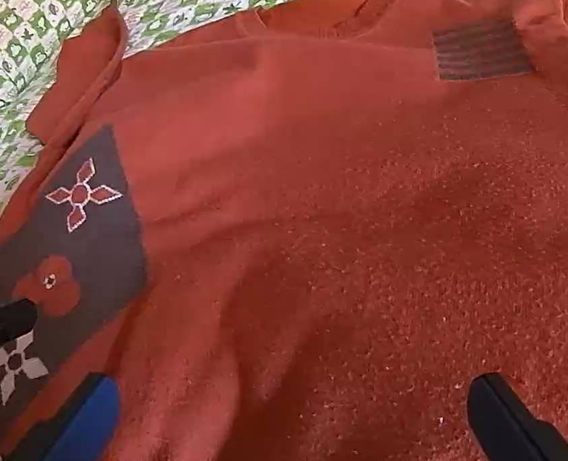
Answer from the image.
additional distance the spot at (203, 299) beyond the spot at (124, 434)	4.0 centimetres
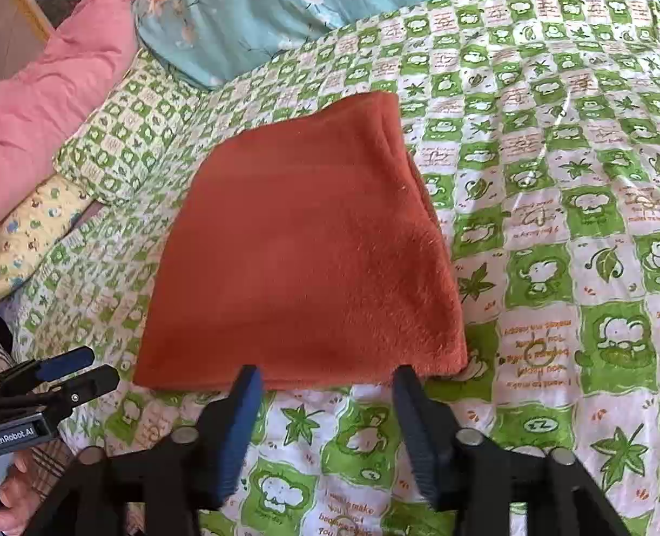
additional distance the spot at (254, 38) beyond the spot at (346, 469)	38.5 centimetres
